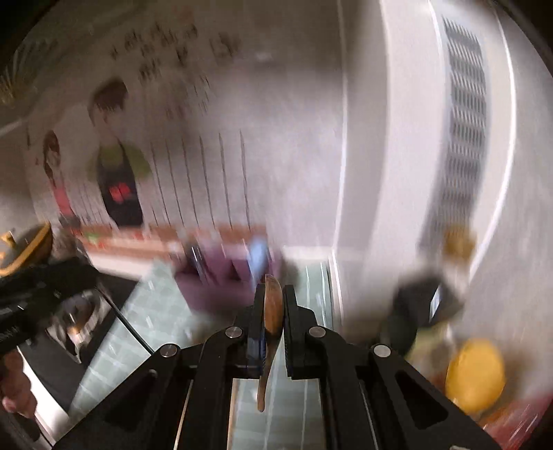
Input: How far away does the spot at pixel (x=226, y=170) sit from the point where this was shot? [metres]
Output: 0.394 m
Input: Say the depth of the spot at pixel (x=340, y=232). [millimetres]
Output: 409 mm
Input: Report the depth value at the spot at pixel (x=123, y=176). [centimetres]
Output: 41.5 cm
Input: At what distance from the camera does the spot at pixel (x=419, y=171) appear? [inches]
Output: 6.7 in
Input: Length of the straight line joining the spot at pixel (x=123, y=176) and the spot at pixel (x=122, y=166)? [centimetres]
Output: 2.6 cm
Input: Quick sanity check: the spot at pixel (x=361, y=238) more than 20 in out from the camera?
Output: no
